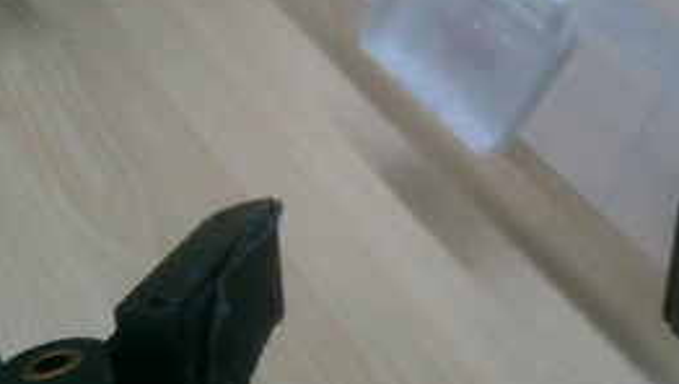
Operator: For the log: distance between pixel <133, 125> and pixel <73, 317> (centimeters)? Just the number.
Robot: 8.7
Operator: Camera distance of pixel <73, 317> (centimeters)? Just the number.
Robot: 23.6
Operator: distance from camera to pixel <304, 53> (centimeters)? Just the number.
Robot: 27.2
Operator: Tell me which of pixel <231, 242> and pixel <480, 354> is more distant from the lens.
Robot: pixel <480, 354>
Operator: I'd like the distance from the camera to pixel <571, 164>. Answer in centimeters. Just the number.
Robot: 21.0
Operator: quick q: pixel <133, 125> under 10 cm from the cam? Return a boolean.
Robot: false
